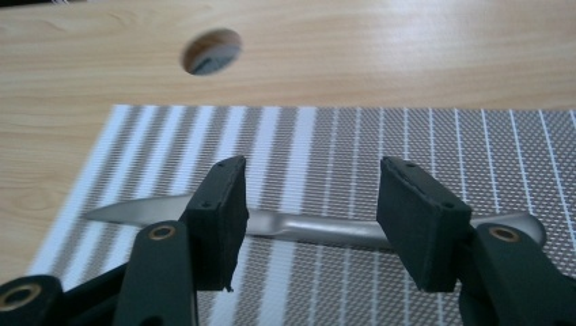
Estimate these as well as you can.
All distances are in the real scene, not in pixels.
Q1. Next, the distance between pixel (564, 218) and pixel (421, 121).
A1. 7.1 cm.

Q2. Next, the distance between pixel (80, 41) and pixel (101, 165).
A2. 15.1 cm.

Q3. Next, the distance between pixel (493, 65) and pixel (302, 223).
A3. 13.7 cm.

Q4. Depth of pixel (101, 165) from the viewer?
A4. 18.9 cm.

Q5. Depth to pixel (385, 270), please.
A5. 12.5 cm.

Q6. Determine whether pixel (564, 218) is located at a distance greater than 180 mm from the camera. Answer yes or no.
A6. No.

